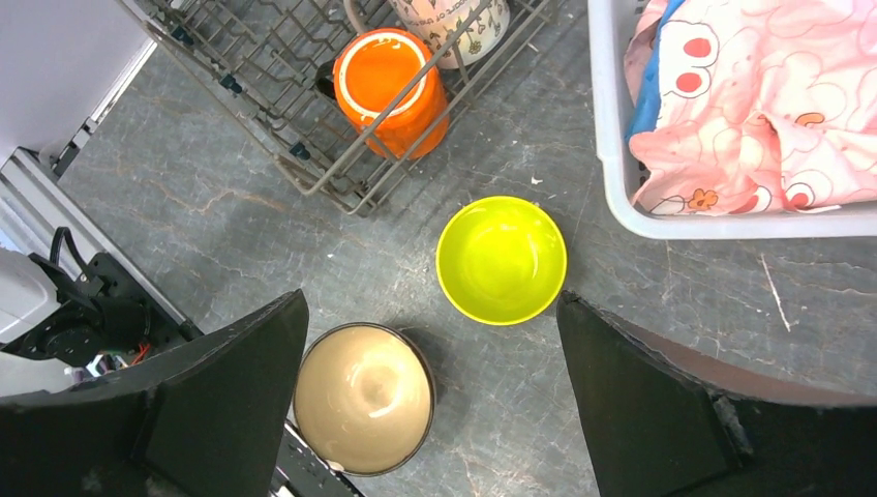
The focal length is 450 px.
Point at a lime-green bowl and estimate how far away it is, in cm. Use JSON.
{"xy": [501, 253], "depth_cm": 42.9}
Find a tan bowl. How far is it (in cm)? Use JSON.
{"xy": [363, 401], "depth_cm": 44.0}
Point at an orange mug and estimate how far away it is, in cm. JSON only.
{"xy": [382, 59], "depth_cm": 35.1}
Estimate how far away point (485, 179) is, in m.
0.455
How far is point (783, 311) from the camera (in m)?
0.383
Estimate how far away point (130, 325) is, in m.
0.477
